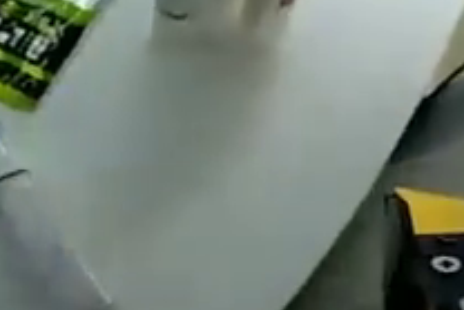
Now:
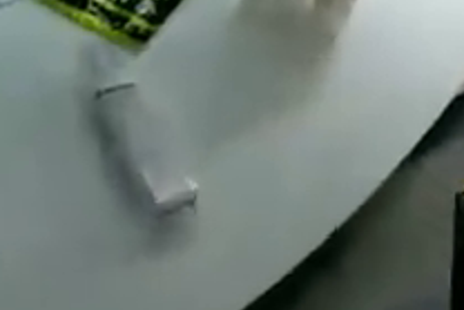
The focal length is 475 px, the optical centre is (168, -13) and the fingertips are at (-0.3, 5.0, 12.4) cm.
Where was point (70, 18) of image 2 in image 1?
out of view
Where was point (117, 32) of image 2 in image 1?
[7, 87]
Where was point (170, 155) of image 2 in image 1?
[76, 253]
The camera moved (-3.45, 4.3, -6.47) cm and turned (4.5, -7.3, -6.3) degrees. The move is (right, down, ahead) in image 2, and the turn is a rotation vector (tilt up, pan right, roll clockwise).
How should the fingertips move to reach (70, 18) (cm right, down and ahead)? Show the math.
Same point in image 1: out of view, so can't triangulate
Estimated depth: about 35.9 cm
Right of the camera: about -7.6 cm
Down from the camera: about 2.5 cm
Offset = (right, down, depth) - fingertips = (-7.6, 2.5, 35.9) - (-0.3, 5.0, 12.4) = (-7.3, -2.5, 23.5) cm
Between the fingers? no
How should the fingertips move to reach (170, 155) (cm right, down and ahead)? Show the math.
Same point in image 1: (76, 253)
Lens distortion: too large to triangulate
Estimated depth: about 24.8 cm
Right of the camera: about 0.1 cm
Down from the camera: about 9.2 cm
Offset = (right, down, depth) - fingertips = (0.1, 9.2, 24.8) - (-0.3, 5.0, 12.4) = (0.4, 4.2, 12.4) cm
Between the fingers? no
